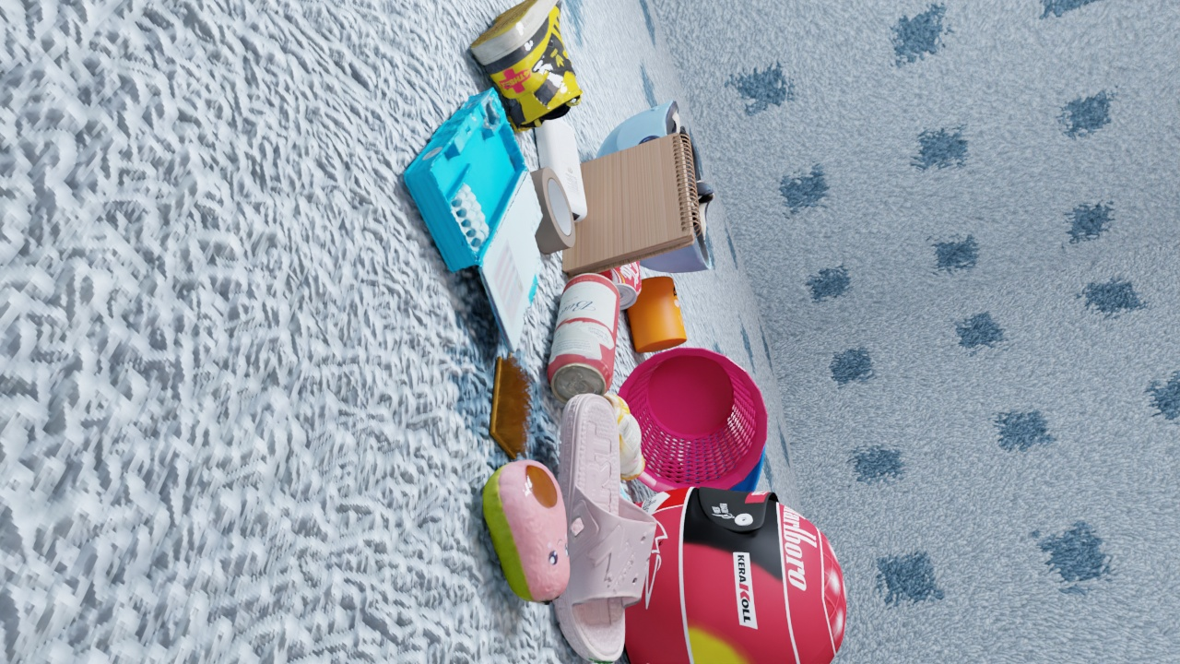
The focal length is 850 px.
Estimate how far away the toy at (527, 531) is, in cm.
65.0
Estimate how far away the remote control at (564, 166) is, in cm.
103.9
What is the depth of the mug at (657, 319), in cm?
126.5
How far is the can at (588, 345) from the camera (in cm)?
89.8
